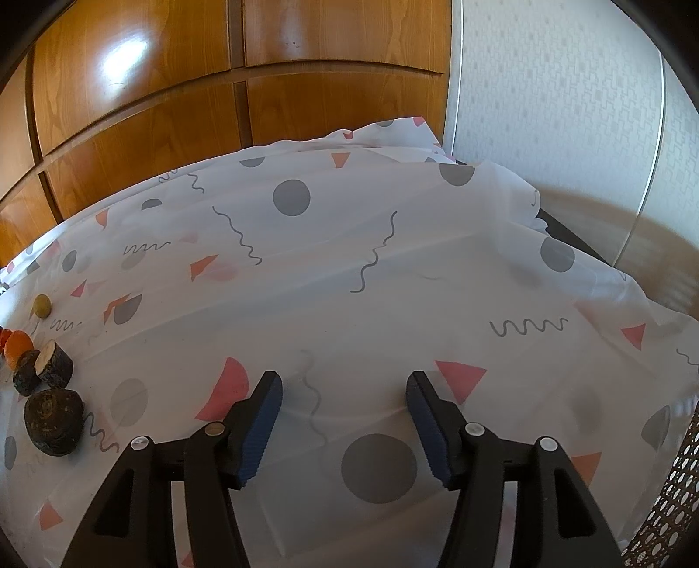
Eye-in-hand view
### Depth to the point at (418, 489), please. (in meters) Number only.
0.086

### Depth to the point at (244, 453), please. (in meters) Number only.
0.068

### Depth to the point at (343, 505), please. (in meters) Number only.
0.082

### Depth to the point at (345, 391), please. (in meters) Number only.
0.120

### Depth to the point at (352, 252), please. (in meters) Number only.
0.189

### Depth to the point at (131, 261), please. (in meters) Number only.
0.203

